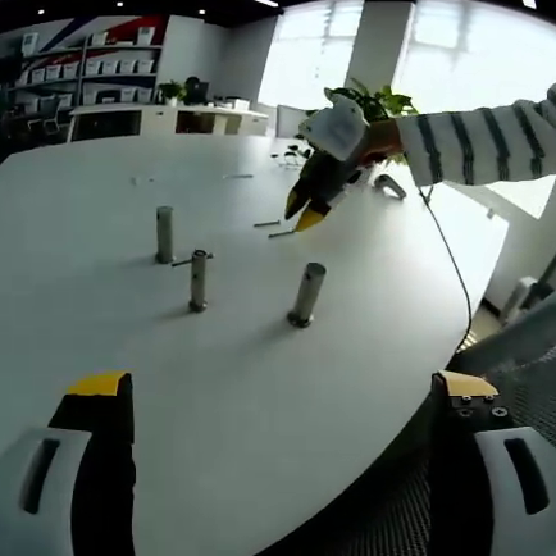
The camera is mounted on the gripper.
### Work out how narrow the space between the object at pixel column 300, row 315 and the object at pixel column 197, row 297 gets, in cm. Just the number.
9

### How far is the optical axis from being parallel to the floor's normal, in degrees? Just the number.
54

